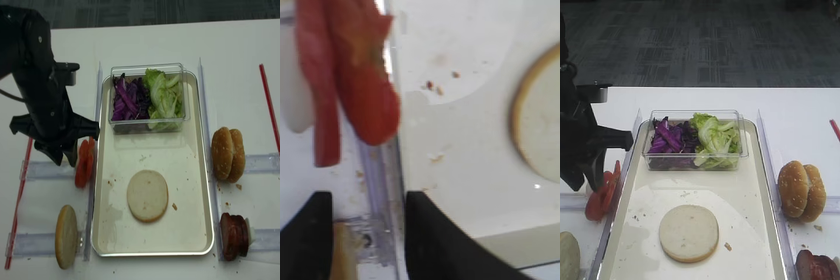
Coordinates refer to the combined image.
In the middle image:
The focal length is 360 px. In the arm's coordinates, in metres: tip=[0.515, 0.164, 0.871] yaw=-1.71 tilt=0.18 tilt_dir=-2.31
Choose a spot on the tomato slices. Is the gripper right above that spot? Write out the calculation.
Tomato slices: pixel (348, 63)
Spot straight below the gripper: (351, 142)
Offset right in the picture ≈ 0.000 m
Offset up in the picture ≈ 0.039 m
Picture right, in the arm's axes = (cos(yaw), sin(yaw)) = (cos(-1.71), sin(-1.71)) = (-0.139, -0.990)
Picture up, in the arm's axes = (-sin(yaw), cos(yaw)) = (0.990, -0.139)
Move = offset right × picture right + offset up × picture up = 0.000 × (-0.139, -0.990) + 0.039 × (0.990, -0.139) = (0.039, -0.005) m
Goal = tip + move = (0.515, 0.164) + (0.039, -0.005) = (0.554, 0.159) m
Distance to move = √(0.039² + (-0.005)²) = 0.039 m
Lined up (within 0.02 m)? 0.039 ≥ 0.02, so no
